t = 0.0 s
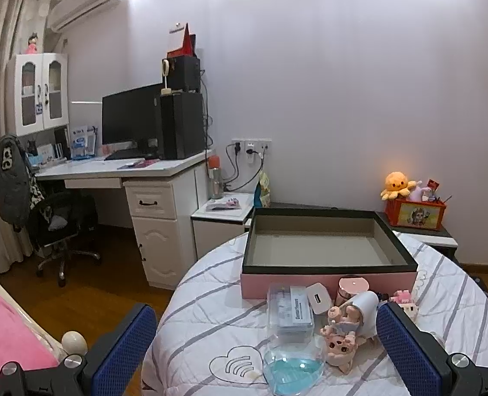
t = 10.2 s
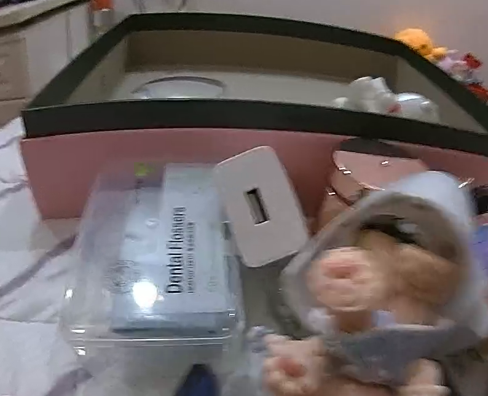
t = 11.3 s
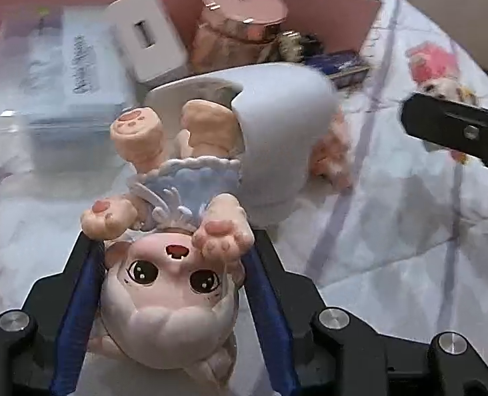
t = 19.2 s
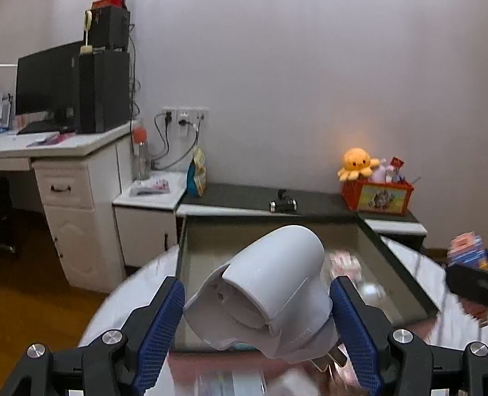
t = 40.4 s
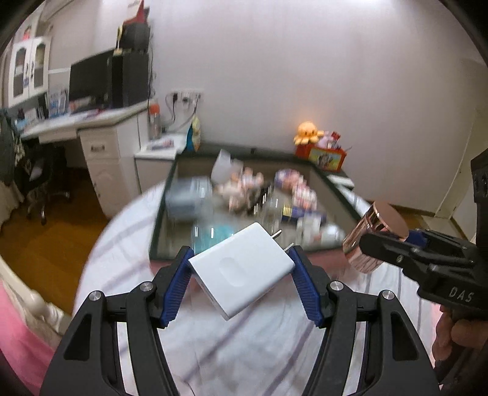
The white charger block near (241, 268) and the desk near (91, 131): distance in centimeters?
113

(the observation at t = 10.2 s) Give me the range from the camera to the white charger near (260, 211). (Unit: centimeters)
13

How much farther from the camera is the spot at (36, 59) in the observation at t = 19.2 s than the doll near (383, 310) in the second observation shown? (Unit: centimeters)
102

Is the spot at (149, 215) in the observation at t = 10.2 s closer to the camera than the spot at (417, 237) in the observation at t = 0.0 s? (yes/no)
Yes.

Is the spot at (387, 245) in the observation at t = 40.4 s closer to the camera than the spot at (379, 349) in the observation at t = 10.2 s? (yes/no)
No.

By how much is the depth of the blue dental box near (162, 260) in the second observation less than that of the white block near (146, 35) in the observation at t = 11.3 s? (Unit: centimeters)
4

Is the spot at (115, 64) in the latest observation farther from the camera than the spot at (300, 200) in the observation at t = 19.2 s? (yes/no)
No.

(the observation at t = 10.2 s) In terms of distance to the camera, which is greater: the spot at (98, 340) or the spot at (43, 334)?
spot at (43, 334)

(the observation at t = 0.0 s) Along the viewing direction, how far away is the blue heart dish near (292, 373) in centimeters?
25

